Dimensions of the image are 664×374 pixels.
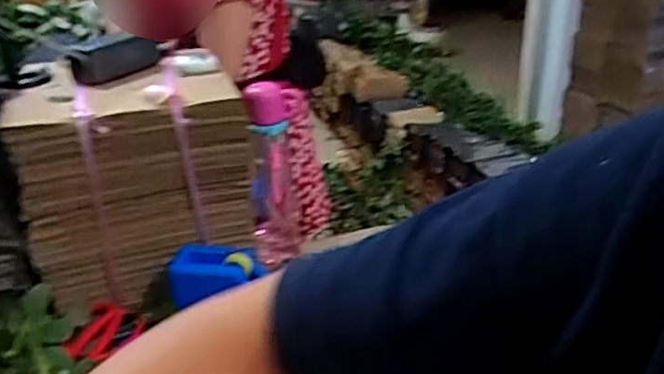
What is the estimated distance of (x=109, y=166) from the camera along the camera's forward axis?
2.680 feet

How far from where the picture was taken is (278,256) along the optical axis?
1065 mm

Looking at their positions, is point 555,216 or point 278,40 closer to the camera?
point 555,216

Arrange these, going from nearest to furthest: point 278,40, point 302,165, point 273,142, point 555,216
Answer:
point 555,216 < point 273,142 < point 278,40 < point 302,165

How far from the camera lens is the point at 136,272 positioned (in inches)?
35.41

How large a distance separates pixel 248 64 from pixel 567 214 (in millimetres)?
1401

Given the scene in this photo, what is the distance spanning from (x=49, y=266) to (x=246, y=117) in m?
0.325

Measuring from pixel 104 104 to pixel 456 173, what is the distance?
2.132m

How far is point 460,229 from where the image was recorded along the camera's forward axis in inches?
10.58

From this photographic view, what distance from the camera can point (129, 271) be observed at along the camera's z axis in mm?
895

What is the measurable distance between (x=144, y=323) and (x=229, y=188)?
21.2cm

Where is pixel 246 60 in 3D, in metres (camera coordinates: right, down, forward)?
(-0.202, -0.300, 1.536)

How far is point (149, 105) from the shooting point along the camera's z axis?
31.42 inches

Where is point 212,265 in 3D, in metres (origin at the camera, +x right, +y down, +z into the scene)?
(-0.156, 0.103, 0.847)

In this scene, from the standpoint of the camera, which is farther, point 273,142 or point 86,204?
point 273,142

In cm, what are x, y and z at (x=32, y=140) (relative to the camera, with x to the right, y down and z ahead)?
(-35.9, -5.6, 77.9)

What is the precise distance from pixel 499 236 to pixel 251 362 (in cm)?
13.4

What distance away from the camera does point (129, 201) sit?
845 mm

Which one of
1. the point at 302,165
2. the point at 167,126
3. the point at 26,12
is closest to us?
the point at 167,126

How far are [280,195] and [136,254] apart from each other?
239 millimetres

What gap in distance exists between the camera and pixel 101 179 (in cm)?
82.0

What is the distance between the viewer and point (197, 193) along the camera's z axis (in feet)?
2.864

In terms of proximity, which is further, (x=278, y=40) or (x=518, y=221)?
(x=278, y=40)
